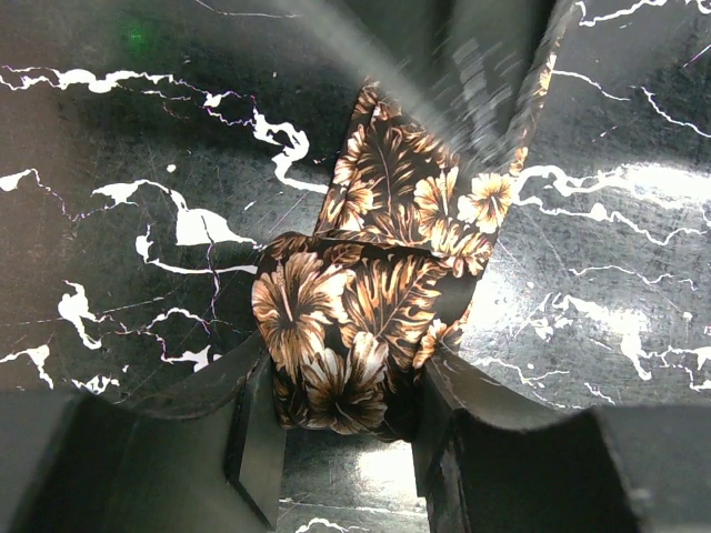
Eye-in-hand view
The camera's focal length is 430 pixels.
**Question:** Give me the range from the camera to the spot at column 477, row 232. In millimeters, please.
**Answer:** It's 161 mm away.

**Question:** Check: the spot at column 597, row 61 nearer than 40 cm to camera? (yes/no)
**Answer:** yes

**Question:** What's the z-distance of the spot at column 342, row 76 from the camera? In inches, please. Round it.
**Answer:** The depth is 6 in.

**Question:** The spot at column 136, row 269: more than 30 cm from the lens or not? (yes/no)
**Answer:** no

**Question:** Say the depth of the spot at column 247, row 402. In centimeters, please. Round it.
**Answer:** Approximately 8 cm.

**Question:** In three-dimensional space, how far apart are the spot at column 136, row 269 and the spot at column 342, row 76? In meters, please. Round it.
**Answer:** Close to 0.10 m.

